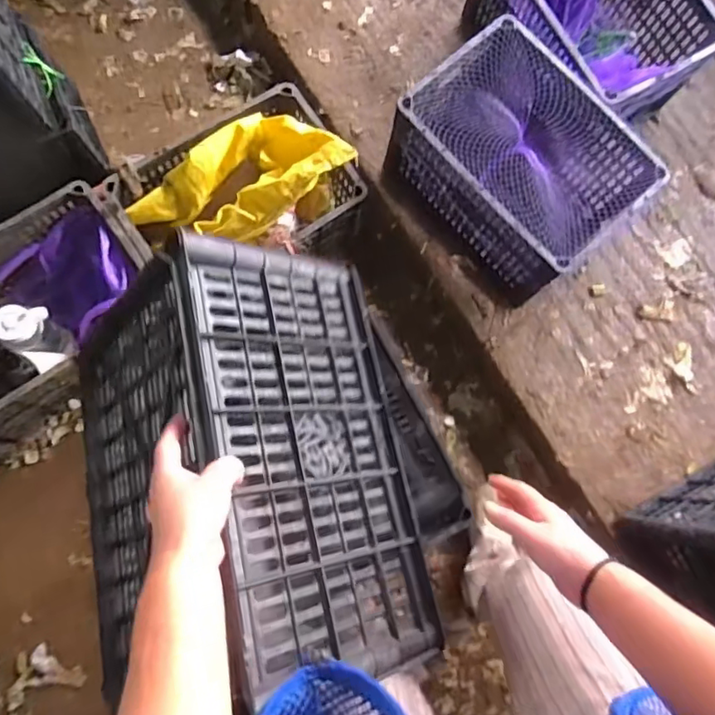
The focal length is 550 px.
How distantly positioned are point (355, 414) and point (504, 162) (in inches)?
27.90

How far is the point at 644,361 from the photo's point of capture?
117.7cm

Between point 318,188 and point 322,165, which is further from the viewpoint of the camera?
point 318,188

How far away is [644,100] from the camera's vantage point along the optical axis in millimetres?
1191

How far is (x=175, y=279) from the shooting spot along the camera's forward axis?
1.631ft

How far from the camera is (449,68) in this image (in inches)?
40.85

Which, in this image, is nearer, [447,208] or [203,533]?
[203,533]

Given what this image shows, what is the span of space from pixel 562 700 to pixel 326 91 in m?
1.212

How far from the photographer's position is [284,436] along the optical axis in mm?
518

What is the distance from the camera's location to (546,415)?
3.723ft

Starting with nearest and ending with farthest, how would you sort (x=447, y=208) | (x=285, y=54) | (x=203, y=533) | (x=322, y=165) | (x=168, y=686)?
(x=168, y=686) → (x=203, y=533) → (x=322, y=165) → (x=447, y=208) → (x=285, y=54)

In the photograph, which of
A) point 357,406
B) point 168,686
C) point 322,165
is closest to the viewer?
point 168,686

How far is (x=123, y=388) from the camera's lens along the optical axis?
2.049 ft

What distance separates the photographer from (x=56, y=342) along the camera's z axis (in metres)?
1.119

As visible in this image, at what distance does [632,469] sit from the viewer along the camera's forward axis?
1.130 metres

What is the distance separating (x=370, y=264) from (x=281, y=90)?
1.314ft

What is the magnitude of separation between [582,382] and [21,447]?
1.177m

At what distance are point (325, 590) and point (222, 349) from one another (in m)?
0.234

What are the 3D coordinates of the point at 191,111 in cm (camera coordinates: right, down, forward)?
(-40.4, -59.5, 133.0)

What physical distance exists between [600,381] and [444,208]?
0.486m

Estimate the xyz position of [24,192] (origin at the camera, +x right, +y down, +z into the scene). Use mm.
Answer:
(-675, -335, 1102)

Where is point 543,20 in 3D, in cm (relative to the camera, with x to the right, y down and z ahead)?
(36.5, -66.3, 110.1)

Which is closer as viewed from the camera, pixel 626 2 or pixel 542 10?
pixel 542 10
